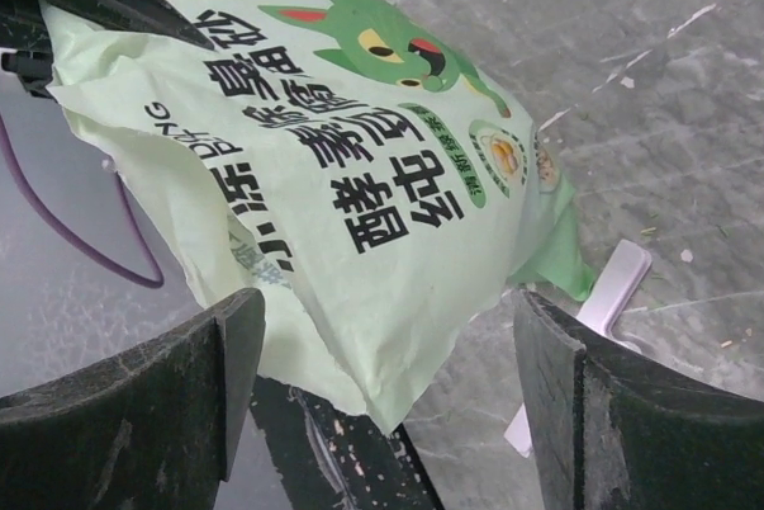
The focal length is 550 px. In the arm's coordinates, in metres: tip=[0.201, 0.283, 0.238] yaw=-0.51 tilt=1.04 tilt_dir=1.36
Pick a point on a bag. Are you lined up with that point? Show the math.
Bag: pixel (346, 183)
Spot straight below the gripper: (440, 298)
Error right in the picture ≈ -0.022 m
Error up in the picture ≈ 0.036 m
Picture right, in the arm's axes = (cos(yaw), sin(yaw)) = (cos(-0.51), sin(-0.51)) = (0.873, -0.488)
Picture up, in the arm's axes = (-sin(yaw), cos(yaw)) = (0.488, 0.873)
Move = error right * picture right + error up * picture up = -0.022 * (0.873, -0.488) + 0.036 * (0.488, 0.873) = (-0.002, 0.042) m
Target = tip + move = (0.201, 0.283) + (-0.002, 0.042) = (0.199, 0.325) m
Length of the move = sqrt((-0.002)^2 + 0.042^2) = 0.042 m
Lined up (within 0.02 m)? 0.042 >= 0.02, so no
